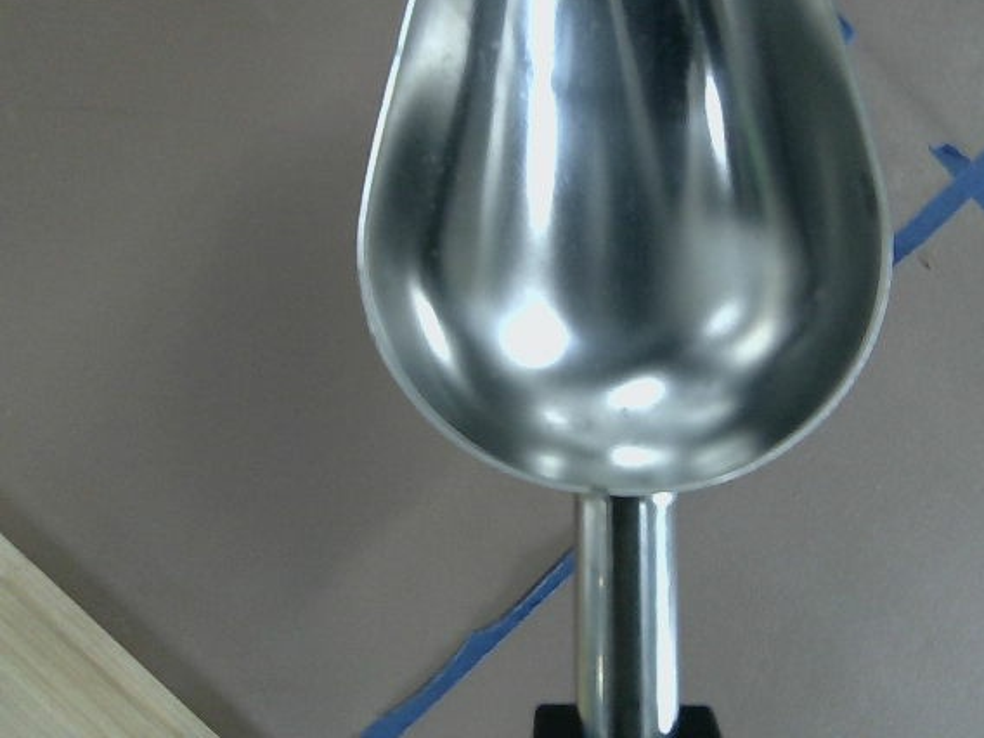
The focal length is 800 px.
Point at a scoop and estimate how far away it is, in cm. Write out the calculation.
Position in the image: (626, 231)
Edges: (369, 322), (877, 322)
Size in pixels = 877 − 369 = 508 px
Physical size ≈ 8.7 cm
Depth = focal length × physical size ÷ size in pixels = 800 × 8.7 ÷ 508 = 13.7 cm
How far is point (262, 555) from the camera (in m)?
0.283
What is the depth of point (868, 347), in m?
0.137
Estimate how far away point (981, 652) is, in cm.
30.2
